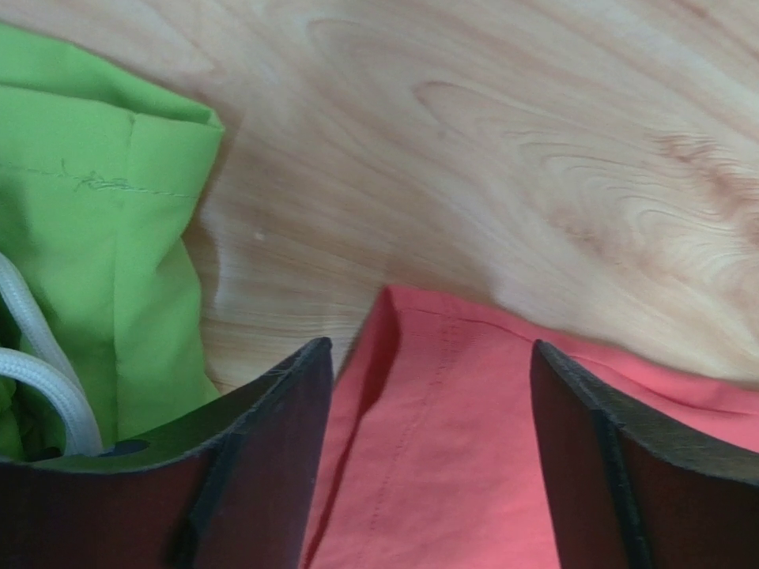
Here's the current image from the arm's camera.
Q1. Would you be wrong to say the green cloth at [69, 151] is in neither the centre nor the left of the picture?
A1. yes

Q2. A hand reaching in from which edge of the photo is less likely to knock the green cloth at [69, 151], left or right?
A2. right

